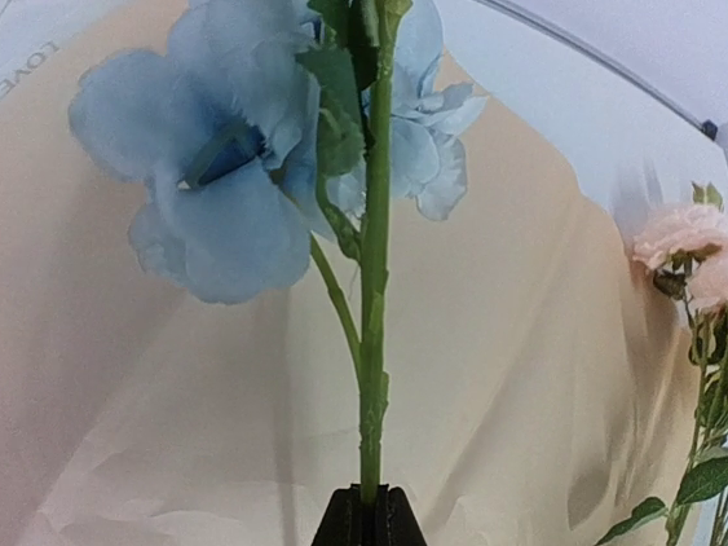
- measured depth of the pale blue flower at pixel <223, 184> (metres): 0.09
- camera depth of the surface at <648, 122> (metres): 0.34
- distance camera to the surface at <36, 503> (metres): 0.12
- Distance (the pale blue flower at pixel <223, 184>, the surface at <497, 361>) (metres): 0.17
